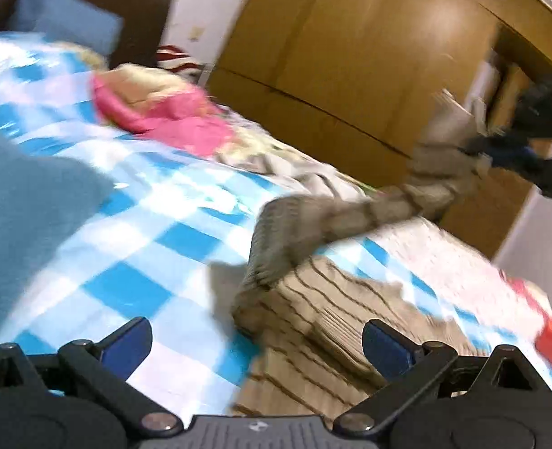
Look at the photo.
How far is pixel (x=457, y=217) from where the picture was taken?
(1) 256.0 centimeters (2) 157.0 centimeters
(1)
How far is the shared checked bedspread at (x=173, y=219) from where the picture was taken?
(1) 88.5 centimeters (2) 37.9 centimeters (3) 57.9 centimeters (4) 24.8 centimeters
(2)
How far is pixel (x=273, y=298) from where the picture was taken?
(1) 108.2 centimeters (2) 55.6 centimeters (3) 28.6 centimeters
(3)
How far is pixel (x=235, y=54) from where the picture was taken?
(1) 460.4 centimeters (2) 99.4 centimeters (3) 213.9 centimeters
(3)
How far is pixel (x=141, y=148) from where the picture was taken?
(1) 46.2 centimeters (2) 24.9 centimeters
(1)
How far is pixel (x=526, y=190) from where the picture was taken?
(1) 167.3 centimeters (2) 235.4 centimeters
(2)
